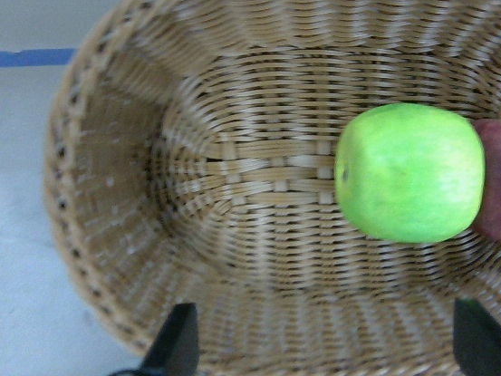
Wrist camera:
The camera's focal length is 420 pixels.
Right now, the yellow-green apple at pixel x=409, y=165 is 88 mm from the gripper tips.
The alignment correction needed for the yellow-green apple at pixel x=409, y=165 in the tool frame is 47 mm right and 48 mm up.
